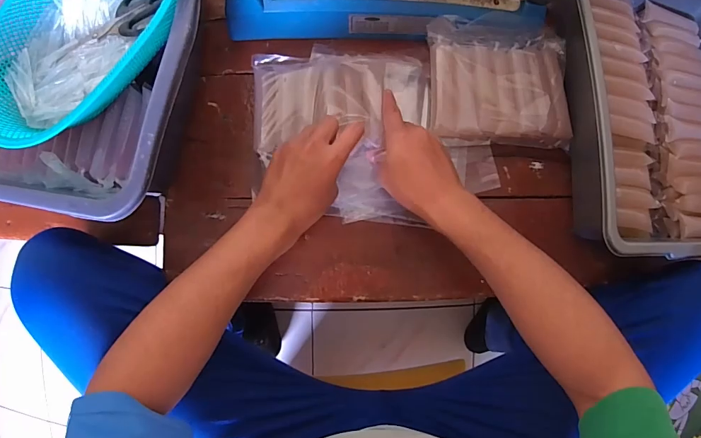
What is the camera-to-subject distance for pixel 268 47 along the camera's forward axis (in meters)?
0.519

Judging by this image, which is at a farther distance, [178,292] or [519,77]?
[519,77]

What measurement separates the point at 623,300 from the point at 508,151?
23.7 cm

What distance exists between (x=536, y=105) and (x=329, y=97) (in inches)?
9.75

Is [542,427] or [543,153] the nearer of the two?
[542,427]

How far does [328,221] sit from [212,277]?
16.9cm

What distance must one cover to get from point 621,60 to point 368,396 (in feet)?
1.754

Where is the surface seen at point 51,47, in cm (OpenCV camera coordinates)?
(-37.7, -21.1, 42.0)

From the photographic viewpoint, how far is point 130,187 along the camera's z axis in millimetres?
344

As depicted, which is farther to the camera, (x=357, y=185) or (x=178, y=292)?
(x=357, y=185)

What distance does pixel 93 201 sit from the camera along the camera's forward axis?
0.343 meters

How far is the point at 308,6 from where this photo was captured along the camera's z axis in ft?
1.493

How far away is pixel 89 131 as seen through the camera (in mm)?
428

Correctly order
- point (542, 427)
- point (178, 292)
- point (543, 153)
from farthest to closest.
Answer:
point (543, 153) > point (542, 427) > point (178, 292)

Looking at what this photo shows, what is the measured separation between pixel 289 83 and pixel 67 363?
0.395 metres

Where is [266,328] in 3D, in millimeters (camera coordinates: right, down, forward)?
(-139, 185, 703)

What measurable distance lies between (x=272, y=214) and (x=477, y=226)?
7.51 inches

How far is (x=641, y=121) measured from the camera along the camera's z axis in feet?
1.500

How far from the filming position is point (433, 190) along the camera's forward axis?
0.414 m

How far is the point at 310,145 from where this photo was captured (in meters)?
0.415

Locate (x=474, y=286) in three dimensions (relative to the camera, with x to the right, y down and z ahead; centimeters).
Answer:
(14.9, 8.2, 50.7)

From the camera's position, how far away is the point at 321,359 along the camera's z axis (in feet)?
2.497

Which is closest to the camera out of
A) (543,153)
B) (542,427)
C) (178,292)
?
(178,292)
